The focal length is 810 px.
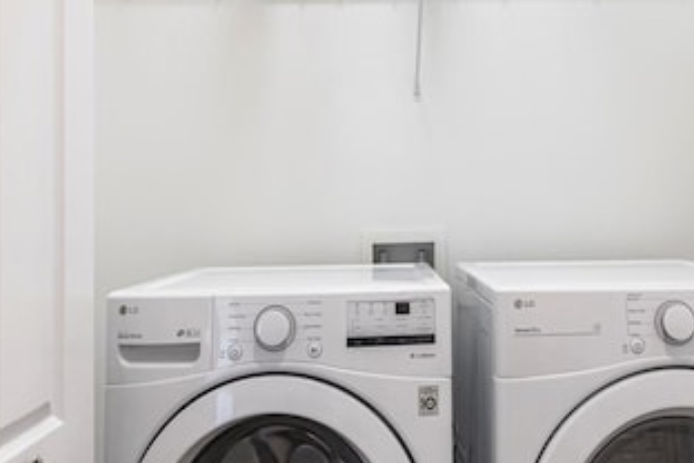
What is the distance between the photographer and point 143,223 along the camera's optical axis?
2.11 meters

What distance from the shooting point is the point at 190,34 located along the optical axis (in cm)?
214

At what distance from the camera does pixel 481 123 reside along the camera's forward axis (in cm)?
211

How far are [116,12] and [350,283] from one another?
3.54 ft

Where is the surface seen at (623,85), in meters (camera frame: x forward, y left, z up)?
(2.10, -0.73, 0.38)

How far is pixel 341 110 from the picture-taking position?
6.96 ft

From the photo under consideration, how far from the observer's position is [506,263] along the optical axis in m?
1.98

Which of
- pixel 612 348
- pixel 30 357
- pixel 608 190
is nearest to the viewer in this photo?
pixel 30 357

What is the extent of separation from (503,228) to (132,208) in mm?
952

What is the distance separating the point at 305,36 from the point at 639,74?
870 mm

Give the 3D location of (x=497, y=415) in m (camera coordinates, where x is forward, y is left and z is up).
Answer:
(1.28, -0.25, -0.30)

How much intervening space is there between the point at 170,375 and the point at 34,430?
30cm

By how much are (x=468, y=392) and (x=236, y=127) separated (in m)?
0.94

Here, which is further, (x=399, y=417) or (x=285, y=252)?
(x=285, y=252)

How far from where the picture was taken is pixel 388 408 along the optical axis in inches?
51.1

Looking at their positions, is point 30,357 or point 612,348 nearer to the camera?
point 30,357

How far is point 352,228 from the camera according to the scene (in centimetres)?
210

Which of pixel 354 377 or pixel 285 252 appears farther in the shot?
pixel 285 252

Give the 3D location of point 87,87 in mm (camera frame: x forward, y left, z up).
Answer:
(1294, 390, 214)

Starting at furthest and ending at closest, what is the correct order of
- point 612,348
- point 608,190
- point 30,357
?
point 608,190 > point 612,348 > point 30,357

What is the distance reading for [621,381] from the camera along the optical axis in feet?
4.17

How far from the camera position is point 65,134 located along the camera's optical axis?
1181 mm

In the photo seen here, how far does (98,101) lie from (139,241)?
1.20 feet
